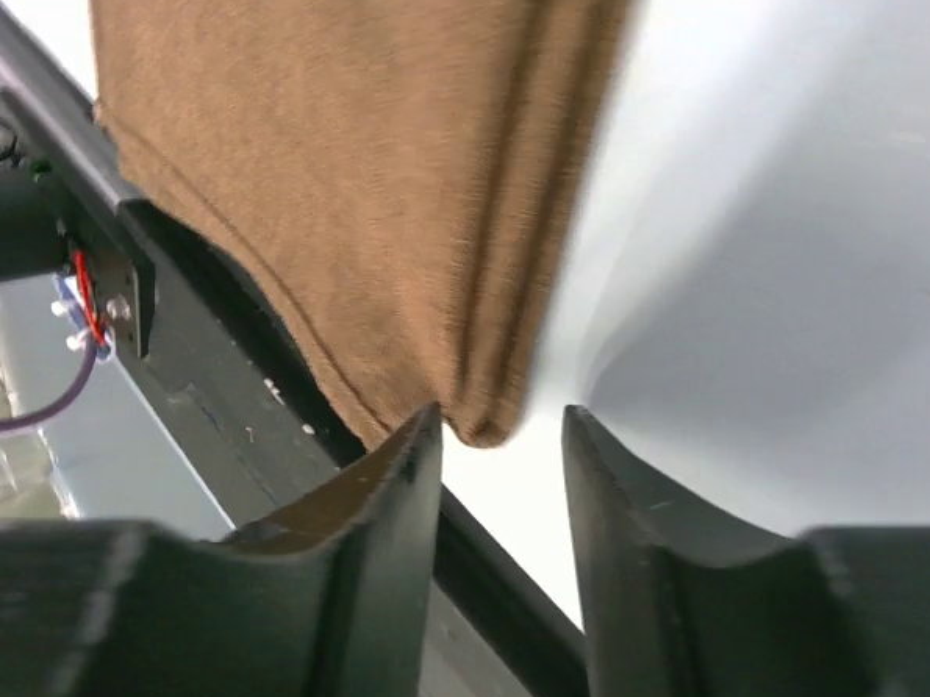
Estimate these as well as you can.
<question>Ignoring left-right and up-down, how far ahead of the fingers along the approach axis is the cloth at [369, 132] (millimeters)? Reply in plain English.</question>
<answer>The along-axis distance from the fingertips to the cloth at [369, 132] works out to 71 millimeters.</answer>
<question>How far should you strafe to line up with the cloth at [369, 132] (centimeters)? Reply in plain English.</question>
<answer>The lateral offset of the cloth at [369, 132] from the gripper fingertips is 3.6 centimeters left.</answer>
